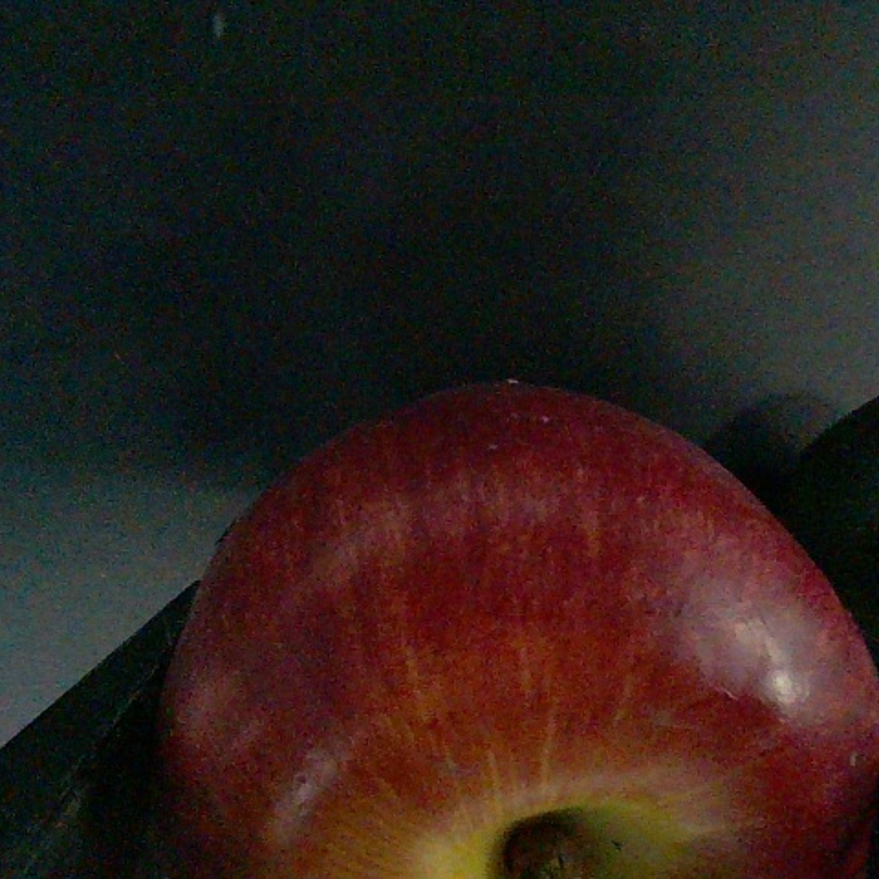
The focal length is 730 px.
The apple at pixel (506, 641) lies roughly 4.4 cm from the fingertips.
